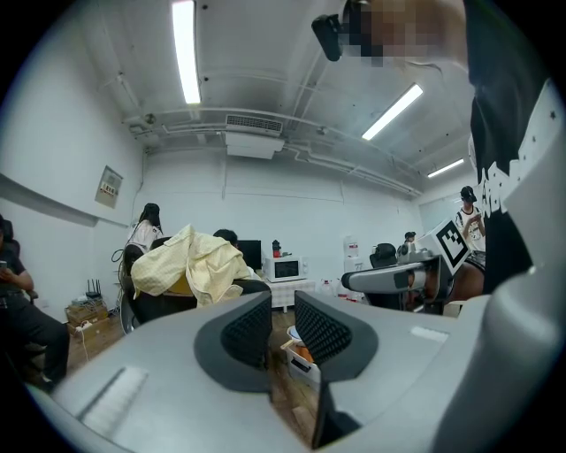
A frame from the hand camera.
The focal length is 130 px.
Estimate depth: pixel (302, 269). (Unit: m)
1.46
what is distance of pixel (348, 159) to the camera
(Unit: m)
2.86
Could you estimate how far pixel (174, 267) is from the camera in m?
0.21
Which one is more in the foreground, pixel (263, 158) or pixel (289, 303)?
pixel (289, 303)
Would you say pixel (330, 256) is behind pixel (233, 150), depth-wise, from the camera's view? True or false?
True
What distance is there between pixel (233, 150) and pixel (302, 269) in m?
2.35
